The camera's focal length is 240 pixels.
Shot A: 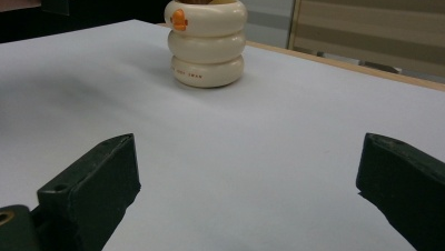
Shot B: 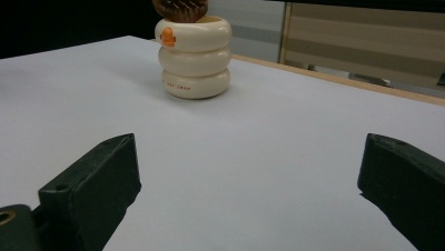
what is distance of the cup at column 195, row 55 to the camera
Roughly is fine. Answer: Roughly 308 millimetres.
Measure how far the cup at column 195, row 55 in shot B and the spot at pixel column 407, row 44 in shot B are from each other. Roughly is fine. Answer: About 1282 millimetres.
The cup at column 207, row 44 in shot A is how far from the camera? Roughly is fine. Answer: I'd estimate 285 millimetres.
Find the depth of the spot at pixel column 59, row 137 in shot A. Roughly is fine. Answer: 231 millimetres.
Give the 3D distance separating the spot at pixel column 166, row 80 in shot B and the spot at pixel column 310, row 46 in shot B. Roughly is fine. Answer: Roughly 1305 millimetres in a straight line.
